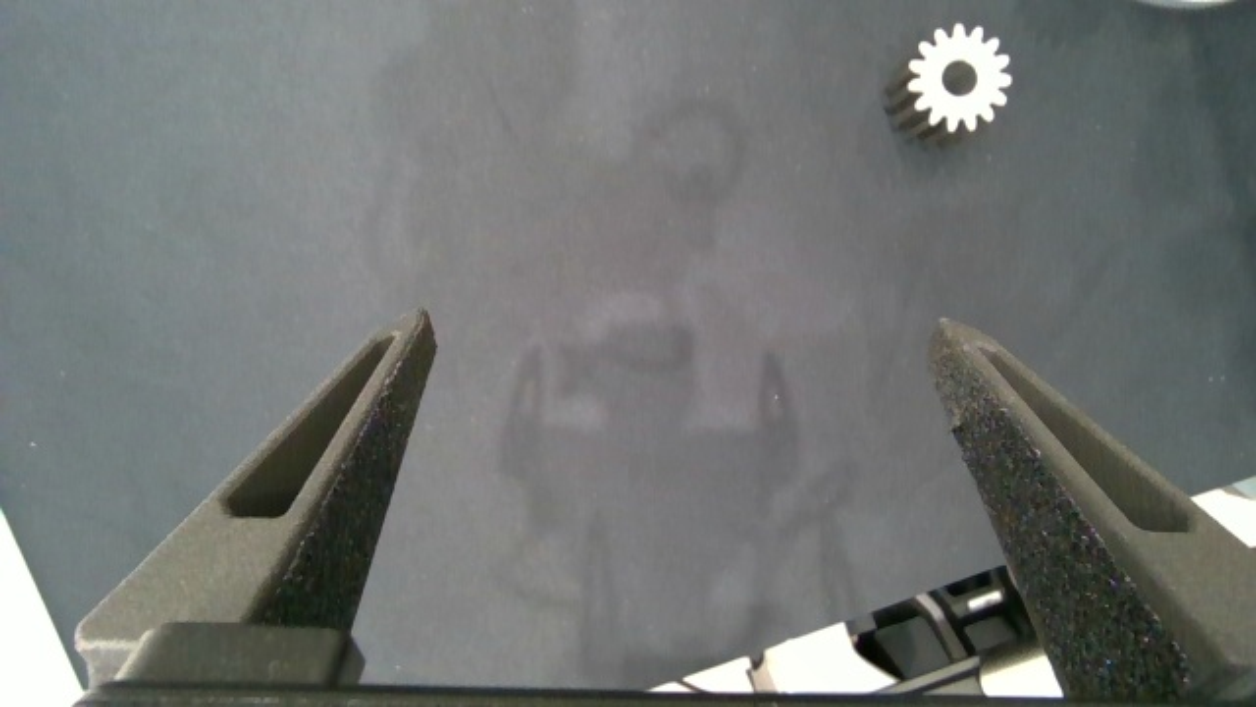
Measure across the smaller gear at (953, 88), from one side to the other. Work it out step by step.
True size ≈ 4.0 cm
Opposite edges: (916, 60), (992, 118)
Size in the image = sqrt((992 - 916)^2 + (118 - 60)^2) = 96 px
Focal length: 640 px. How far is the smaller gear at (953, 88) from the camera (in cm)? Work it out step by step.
Distance from the camera = focal length * true size / size in the image = 640 * 4.0 / 96 = 26.7 cm
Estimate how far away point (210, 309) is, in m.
0.286
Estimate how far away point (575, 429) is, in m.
0.293
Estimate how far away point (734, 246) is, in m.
0.288
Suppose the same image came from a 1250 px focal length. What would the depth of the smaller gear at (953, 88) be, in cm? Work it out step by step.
Distance from the camera = focal length * true size / size in the image = 1250 * 4.0 / 96 = 52.1 cm
